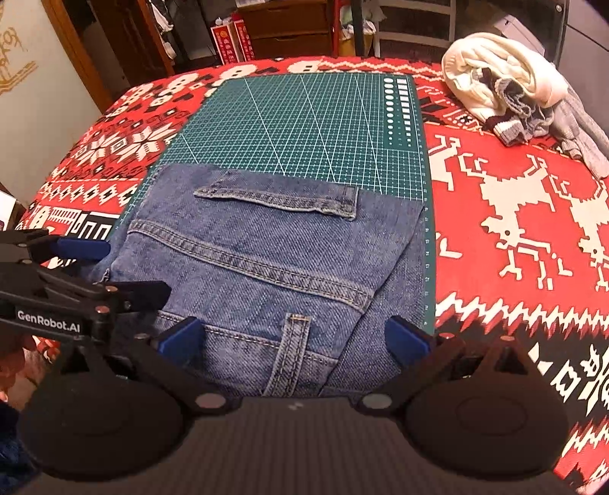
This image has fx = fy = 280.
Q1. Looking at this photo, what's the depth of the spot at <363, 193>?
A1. Around 0.191 m.

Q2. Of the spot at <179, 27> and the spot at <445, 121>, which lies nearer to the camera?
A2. The spot at <445, 121>.

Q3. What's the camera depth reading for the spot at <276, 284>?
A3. Around 0.159 m.

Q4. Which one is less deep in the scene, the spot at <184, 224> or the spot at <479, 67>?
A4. The spot at <184, 224>.

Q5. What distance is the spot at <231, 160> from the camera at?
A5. Around 0.276 m.

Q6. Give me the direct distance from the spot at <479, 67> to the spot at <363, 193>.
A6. Around 0.251 m.

